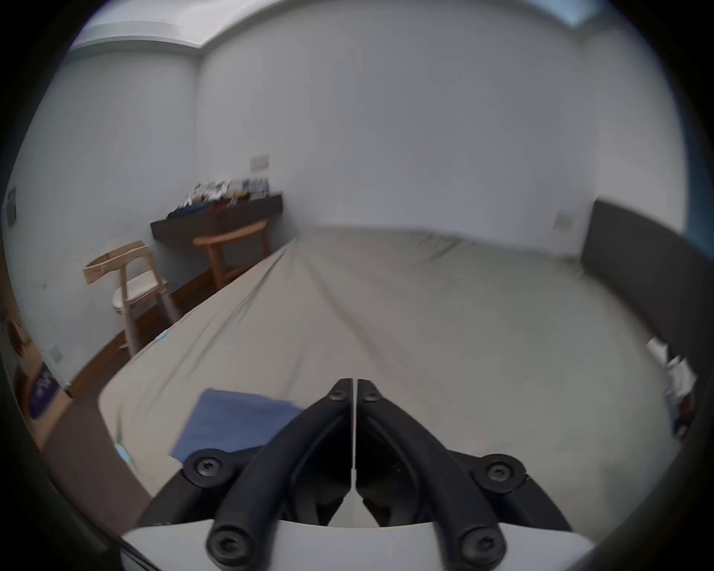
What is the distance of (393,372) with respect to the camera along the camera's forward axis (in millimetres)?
432

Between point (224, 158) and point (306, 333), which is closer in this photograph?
point (306, 333)

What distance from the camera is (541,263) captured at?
1135 millimetres

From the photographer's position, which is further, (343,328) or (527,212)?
(527,212)

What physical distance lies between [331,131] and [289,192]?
514 millimetres

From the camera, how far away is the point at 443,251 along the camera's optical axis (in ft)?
4.017

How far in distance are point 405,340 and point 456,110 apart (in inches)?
51.83

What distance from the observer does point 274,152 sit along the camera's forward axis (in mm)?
1233

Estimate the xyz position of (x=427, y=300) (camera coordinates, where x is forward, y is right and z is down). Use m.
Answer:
(0.714, 0.245, 0.050)

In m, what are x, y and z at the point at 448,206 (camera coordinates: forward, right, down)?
(1.169, 0.562, -0.496)

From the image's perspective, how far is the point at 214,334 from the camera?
48.5 centimetres

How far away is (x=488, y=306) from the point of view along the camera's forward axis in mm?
698

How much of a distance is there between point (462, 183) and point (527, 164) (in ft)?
1.611

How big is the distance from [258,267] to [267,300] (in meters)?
0.323

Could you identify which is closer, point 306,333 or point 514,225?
point 306,333

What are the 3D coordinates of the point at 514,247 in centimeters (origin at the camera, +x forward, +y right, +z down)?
(115.7, 105.9, -26.1)

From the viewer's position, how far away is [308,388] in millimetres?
382

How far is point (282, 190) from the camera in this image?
53.40 inches

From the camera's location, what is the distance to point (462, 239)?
1.235 meters

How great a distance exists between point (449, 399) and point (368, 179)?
4.048ft

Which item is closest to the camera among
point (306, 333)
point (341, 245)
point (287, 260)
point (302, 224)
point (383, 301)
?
point (306, 333)

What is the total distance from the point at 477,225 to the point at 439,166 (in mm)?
436

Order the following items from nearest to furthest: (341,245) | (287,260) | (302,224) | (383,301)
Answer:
(383,301) → (287,260) → (341,245) → (302,224)
